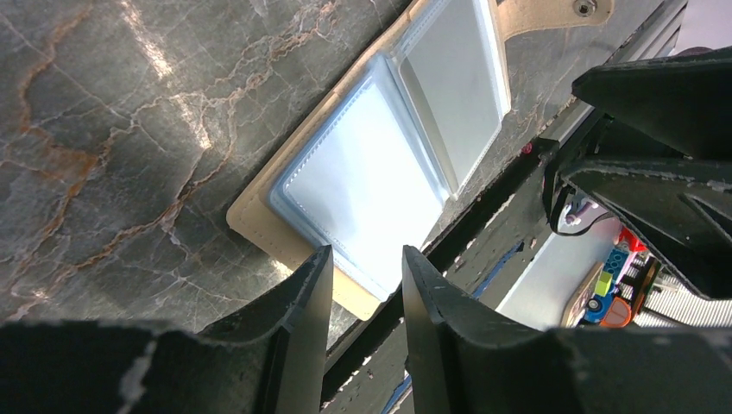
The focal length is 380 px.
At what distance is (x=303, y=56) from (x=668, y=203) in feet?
0.444

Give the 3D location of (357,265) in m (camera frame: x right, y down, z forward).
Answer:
(-0.006, 0.025, 0.167)

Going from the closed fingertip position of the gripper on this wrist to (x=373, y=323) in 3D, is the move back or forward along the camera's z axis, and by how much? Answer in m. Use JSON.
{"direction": "forward", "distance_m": 0.079}

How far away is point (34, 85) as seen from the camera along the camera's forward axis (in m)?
0.080

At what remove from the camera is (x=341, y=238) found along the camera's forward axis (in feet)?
0.502

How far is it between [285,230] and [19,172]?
7.2 cm

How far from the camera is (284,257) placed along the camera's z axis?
140 millimetres

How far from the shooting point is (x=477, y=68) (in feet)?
0.597

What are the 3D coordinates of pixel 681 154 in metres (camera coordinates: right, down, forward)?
(0.139, -0.024, 0.167)

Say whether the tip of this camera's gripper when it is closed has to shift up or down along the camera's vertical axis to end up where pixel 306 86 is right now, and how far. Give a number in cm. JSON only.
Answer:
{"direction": "up", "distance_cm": 6.0}

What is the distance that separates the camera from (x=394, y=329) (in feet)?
0.755

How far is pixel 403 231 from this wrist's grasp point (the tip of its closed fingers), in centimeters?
3.8

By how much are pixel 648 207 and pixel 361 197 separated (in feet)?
0.351

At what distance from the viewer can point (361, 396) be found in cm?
22.8

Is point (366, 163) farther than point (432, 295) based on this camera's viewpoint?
Yes

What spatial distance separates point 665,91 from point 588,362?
0.517 feet

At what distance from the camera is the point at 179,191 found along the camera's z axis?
109 mm

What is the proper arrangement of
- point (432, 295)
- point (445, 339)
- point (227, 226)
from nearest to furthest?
point (445, 339) → point (432, 295) → point (227, 226)

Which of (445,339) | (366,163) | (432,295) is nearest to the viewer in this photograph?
(445,339)

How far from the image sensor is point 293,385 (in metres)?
0.069

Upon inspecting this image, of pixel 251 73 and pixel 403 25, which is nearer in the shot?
pixel 251 73

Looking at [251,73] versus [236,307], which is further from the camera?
[236,307]

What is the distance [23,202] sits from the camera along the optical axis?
85 millimetres

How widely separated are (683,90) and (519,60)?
101 millimetres

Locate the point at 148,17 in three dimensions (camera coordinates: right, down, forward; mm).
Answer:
(-54, -46, 90)

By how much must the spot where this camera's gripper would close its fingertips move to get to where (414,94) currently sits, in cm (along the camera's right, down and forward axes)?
(2.0, -6.5, 0.5)
